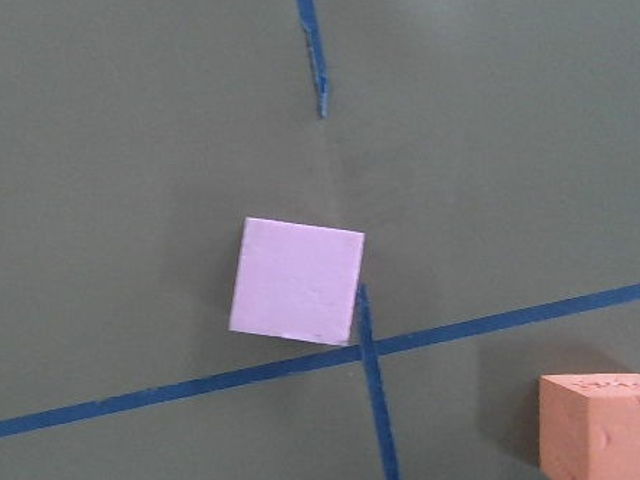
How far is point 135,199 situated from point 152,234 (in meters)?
0.024

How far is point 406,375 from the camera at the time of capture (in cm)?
41.6

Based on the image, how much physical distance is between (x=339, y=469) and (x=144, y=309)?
6.13 inches

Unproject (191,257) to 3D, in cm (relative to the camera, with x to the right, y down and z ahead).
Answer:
(-7.8, 1.1, 40.2)

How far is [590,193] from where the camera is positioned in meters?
0.429

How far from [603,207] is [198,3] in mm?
280

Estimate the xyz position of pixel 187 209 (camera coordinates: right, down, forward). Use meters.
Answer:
(-0.081, -0.019, 0.402)

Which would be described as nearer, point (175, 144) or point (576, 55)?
point (175, 144)

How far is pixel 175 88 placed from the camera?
402mm

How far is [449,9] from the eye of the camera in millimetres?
420

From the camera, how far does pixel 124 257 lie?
0.398m

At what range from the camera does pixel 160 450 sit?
0.399 meters

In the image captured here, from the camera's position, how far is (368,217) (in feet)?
1.358

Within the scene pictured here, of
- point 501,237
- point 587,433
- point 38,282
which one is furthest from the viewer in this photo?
point 501,237

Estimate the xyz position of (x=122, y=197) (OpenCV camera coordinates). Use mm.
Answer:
(-120, -26, 398)

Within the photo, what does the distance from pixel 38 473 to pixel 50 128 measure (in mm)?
210

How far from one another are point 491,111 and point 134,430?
29.4 centimetres

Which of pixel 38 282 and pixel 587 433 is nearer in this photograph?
pixel 587 433

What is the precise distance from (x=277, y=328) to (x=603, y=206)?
0.225 metres

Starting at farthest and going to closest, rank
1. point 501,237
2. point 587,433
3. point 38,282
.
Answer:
point 501,237, point 38,282, point 587,433

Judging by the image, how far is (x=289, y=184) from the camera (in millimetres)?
409

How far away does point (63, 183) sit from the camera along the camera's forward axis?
0.394 meters
